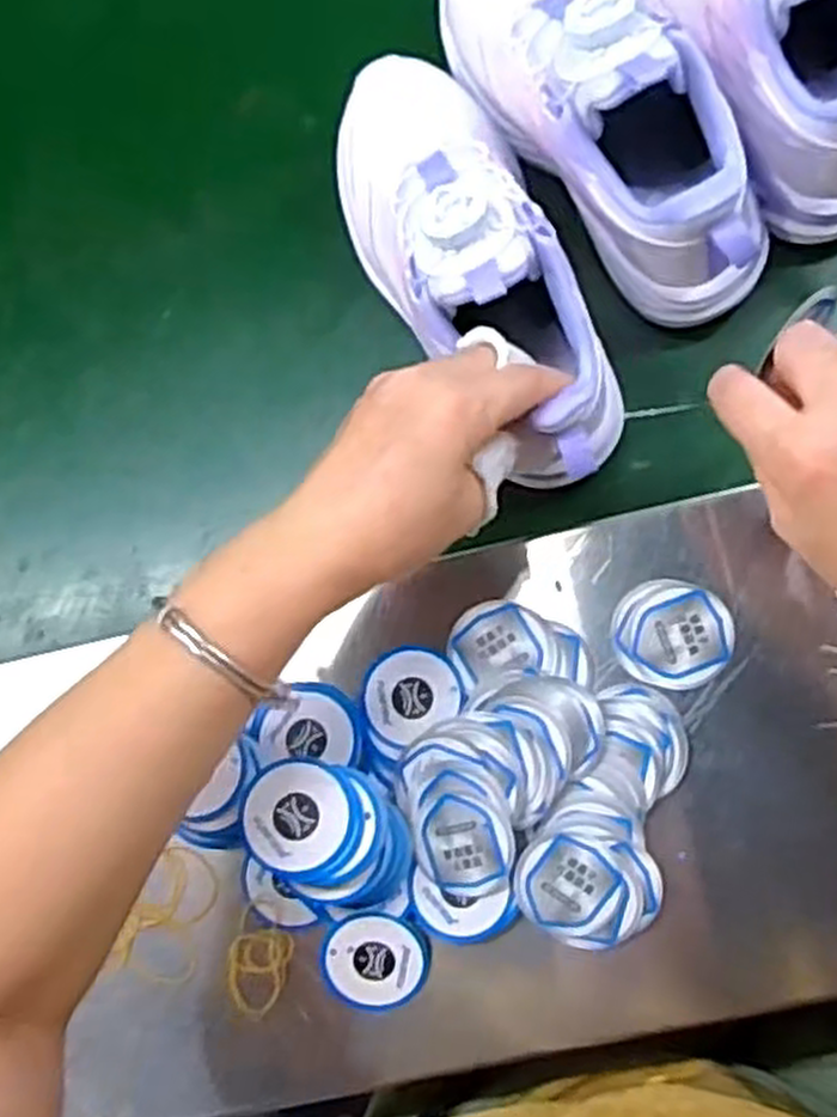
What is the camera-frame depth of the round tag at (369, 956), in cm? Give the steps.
Edge pixels: (320, 961), (430, 961)
Physical size parallel to the image plane: about 5.1 cm
Size in the image = 430 - 320 = 110 px
Focal length: about 960 px
Distance = focal length * physical size / size in the image = 960 * 5.1 / 110 = 44.5 cm
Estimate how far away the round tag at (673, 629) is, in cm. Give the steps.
Edge pixels: (610, 634), (735, 634)
Physical size parallel to the image plane: about 5.9 cm
Size in the image = 735 - 610 = 125 px
Distance = focal length * physical size / size in the image = 960 * 5.9 / 125 = 45.3 cm
